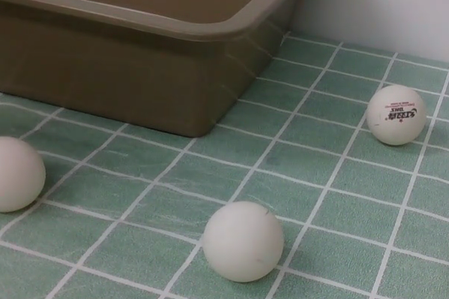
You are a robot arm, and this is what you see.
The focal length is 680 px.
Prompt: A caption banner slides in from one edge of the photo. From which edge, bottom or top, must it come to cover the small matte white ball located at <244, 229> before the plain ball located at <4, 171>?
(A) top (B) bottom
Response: (B) bottom

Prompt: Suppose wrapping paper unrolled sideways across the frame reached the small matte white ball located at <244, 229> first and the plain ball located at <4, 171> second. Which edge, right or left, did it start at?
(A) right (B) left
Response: (A) right

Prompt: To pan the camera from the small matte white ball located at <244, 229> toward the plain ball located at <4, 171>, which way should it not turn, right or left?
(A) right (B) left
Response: (A) right

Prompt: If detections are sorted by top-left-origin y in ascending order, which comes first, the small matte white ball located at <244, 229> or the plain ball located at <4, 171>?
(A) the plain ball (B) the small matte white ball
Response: (A) the plain ball

